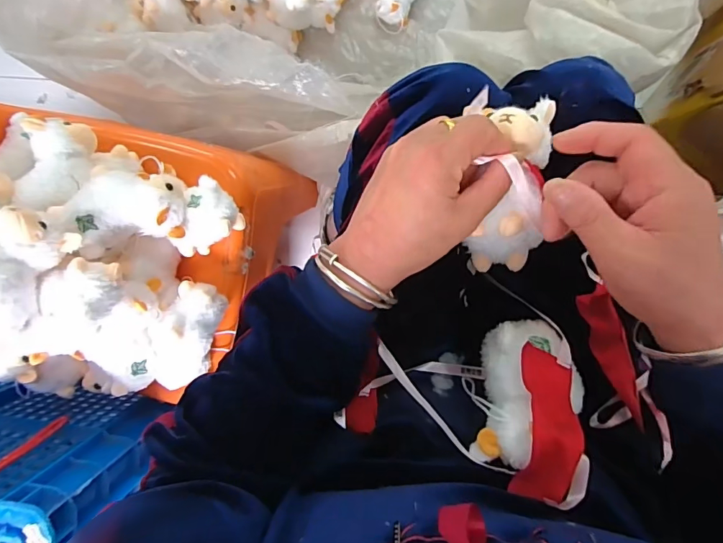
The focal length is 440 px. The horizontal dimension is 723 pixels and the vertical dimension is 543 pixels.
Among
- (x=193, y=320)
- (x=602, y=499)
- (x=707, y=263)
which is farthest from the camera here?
(x=193, y=320)

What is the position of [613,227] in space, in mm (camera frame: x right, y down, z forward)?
(143, -25, 258)

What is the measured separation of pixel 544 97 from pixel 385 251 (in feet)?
0.543

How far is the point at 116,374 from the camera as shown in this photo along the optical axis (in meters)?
0.455

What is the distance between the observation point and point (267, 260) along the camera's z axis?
23.84 inches

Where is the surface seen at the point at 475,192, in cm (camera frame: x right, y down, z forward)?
(7.3, -5.1, 28.9)

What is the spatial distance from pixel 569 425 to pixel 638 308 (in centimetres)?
8.9

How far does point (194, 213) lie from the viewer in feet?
1.523

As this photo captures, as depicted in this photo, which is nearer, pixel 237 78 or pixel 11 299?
pixel 11 299

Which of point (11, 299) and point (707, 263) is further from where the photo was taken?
point (11, 299)

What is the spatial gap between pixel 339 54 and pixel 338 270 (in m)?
0.636

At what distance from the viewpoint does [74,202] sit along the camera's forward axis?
40.4 centimetres

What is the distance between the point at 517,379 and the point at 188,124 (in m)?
0.666

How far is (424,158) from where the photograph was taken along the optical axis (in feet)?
0.878

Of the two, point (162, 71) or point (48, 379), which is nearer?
point (48, 379)

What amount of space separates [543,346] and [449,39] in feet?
1.369

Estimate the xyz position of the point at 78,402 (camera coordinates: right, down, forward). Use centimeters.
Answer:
(-38.0, 17.5, 56.7)

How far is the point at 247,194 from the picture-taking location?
523mm

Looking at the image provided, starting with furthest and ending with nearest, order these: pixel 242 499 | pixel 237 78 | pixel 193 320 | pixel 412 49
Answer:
1. pixel 412 49
2. pixel 237 78
3. pixel 193 320
4. pixel 242 499

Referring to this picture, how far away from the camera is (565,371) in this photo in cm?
32.9

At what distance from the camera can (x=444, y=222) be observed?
0.929ft

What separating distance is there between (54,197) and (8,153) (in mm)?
102

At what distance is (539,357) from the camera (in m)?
0.334
